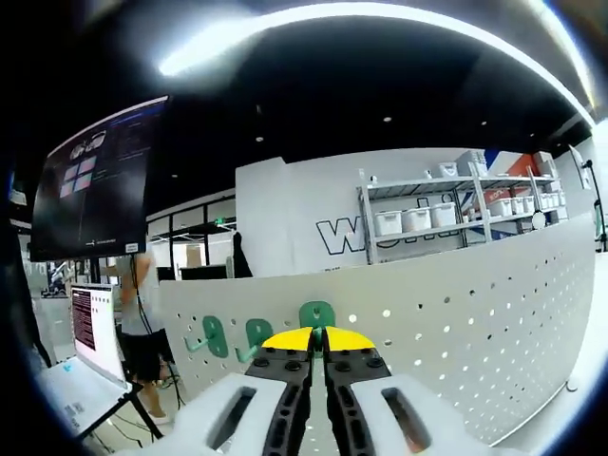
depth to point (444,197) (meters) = 2.5
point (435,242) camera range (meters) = 2.5
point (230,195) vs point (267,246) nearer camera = point (267,246)
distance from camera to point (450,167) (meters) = 2.1
